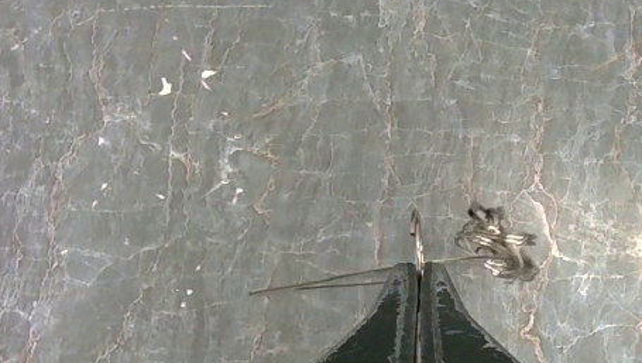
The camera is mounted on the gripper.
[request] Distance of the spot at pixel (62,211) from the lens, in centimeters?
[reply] 36.4 cm
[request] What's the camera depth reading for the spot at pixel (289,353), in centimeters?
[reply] 33.0 cm
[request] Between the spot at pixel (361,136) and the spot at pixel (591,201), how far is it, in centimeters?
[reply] 13.6 cm
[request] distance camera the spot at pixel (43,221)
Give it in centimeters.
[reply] 36.4 cm
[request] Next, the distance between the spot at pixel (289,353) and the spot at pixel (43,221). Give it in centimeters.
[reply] 15.5 cm
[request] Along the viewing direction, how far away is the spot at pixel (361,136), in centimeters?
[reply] 35.1 cm
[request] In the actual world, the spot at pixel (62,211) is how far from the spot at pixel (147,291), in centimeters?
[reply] 6.6 cm
